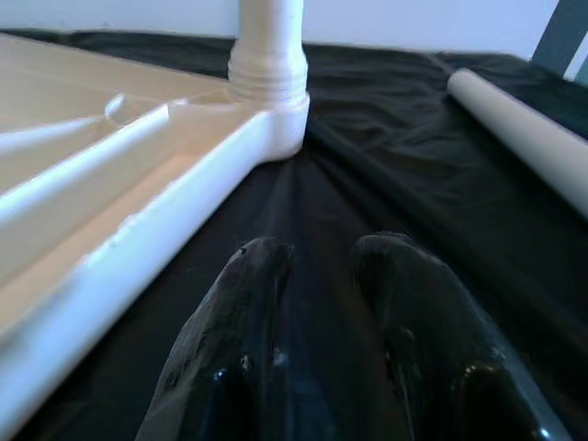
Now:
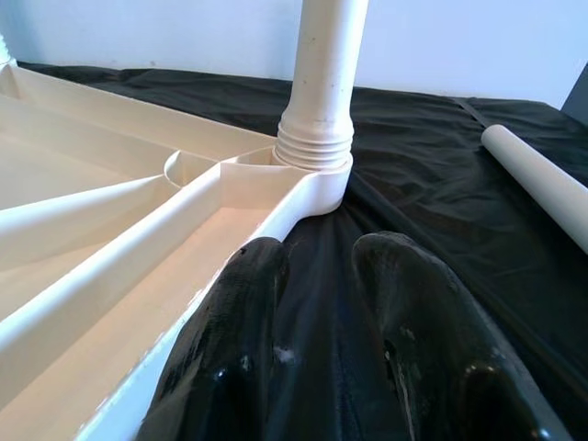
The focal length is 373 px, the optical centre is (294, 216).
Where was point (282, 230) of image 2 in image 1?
[235, 173]
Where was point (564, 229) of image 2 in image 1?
[527, 163]
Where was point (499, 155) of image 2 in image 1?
[465, 101]
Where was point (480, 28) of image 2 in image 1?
out of view
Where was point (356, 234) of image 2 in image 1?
[316, 175]
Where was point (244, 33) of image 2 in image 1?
out of view
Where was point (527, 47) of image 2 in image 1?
out of view
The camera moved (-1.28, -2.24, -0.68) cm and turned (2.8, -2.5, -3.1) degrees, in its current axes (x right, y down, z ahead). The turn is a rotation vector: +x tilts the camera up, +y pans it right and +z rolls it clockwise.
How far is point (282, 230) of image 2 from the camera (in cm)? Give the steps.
Match in image 1: (235, 173)
Lens distortion: small
Without the rotation = (235, 173) rotated by (-2.8, 2.5, 3.1) degrees = (254, 189)
Parallax in y = 189 - 230 = -41 px
Pixels from centre = 189 - 216 = -27 px
Depth = (focal length × move down - pixels from centre × move ahead) / parallax = (373 × (-2.24) - (-27) × (-0.68)) / (-41) = (-835.52 - 18.36) / (-41) = -853.88 / (-41) = 20.8 cm
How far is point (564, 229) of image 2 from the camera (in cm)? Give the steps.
Match in image 1: (527, 163)
Lens distortion: small
Without the rotation = (527, 163) rotated by (-2.8, 2.5, 3.1) degrees = (551, 194)
Parallax in y = 194 - 229 = -35 px
Pixels from centre = 194 - 216 = -22 px
Depth = (focal length × move down - pixels from centre × move ahead) / parallax = (373 × (-2.24) - (-22) × (-0.68)) / (-35) = (-835.52 - 14.96) / (-35) = -850.48 / (-35) = 24.3 cm
